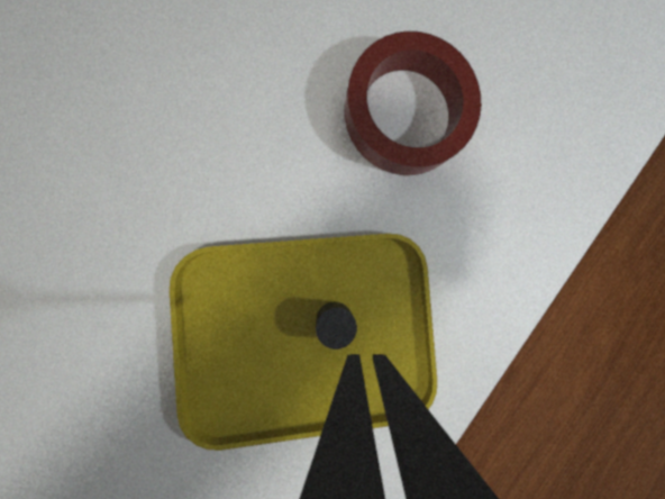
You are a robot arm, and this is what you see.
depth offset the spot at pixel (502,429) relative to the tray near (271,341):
0.667 metres
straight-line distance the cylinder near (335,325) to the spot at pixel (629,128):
0.323 metres
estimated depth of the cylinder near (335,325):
0.193 metres
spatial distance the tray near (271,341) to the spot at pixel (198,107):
0.194 metres
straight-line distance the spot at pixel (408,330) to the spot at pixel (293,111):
0.203 metres
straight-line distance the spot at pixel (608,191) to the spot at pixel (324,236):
0.262 metres
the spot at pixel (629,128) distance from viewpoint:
0.235 metres
